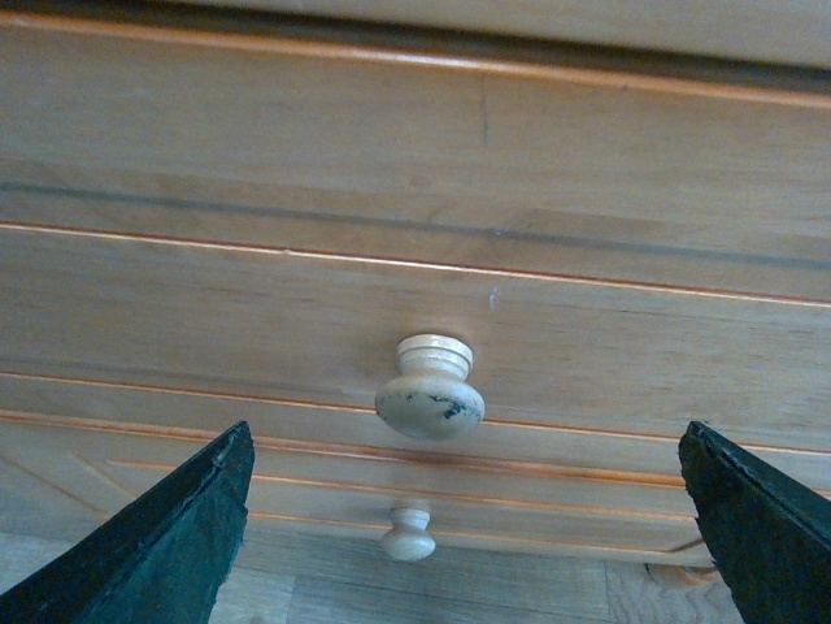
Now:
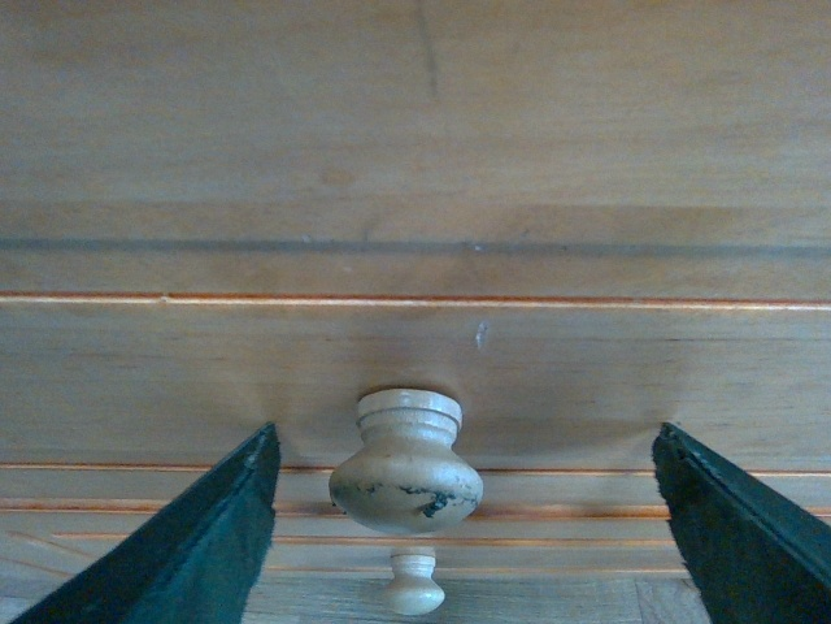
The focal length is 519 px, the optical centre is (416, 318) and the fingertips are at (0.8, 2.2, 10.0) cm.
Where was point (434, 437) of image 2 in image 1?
[453, 370]
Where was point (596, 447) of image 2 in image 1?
[570, 403]
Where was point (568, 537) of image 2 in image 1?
[545, 500]
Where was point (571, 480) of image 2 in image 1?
[550, 435]
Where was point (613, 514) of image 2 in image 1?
[584, 474]
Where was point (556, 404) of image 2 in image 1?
[541, 359]
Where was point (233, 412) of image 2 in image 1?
[303, 346]
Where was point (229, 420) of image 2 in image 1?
[298, 353]
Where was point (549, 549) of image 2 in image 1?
[530, 511]
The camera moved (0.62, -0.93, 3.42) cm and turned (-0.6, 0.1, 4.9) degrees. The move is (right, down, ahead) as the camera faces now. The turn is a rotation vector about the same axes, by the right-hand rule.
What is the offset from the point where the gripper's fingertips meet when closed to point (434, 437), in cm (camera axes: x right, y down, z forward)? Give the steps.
In image 1: (453, 370)
Lens distortion: small
With the camera's turn undone = (453, 370) rotated by (0.6, -0.1, -4.9) degrees = (456, 361)
Shift in y = 361 - 437 = -76 px
Pixels from centre = 361 - 318 = 43 px
Depth = (focal length · move down - pixels from centre · move ahead) / shift = (519 · (-0.93) - 43 · 3.42) / (-76) = (-482.67 - 147.06) / (-76) = -629.73 / (-76) = 8.3 cm
Right of the camera = (x - centre x) · depth / focal length = (434 - 416) · 8.3 / 519 = 0.3 cm
Down from the camera = (y - centre y) · depth / focal length = (437 - 318) · 8.3 / 519 = 1.9 cm
Offset = (right, down, depth) - fingertips = (0.3, 1.9, 8.3) - (0.8, 2.2, 10.0) = (-0.5, -0.3, -1.7) cm
Between the fingers? maybe
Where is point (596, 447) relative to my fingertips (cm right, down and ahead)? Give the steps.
In image 1: (570, 403)
Lens distortion: small
With the camera's turn undone = (570, 403) rotated by (0.6, -0.1, -4.9) degrees = (575, 384)
Shift in y = 384 - 447 = -63 px
Pixels from centre = 384 - 318 = 66 px
Depth = (focal length · move down - pixels from centre · move ahead) / shift = (519 · (-0.93) - 66 · 3.42) / (-63) = (-482.67 - 225.72) / (-63) = -708.39 / (-63) = 11.2 cm
Right of the camera = (x - centre x) · depth / focal length = (596 - 416) · 11.2 / 519 = 3.9 cm
Down from the camera = (y - centre y) · depth / focal length = (447 - 318) · 11.2 / 519 = 2.8 cm
Offset = (right, down, depth) - fingertips = (3.9, 2.8, 11.2) - (0.8, 2.2, 10.0) = (3.1, 0.6, 1.2) cm
Between the fingers? maybe
